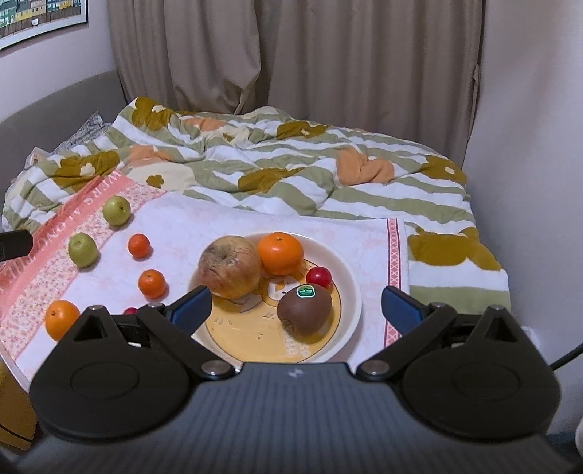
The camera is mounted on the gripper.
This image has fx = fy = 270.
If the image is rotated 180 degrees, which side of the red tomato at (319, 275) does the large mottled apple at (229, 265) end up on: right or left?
right

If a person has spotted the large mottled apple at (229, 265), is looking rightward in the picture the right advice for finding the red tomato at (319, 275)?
yes

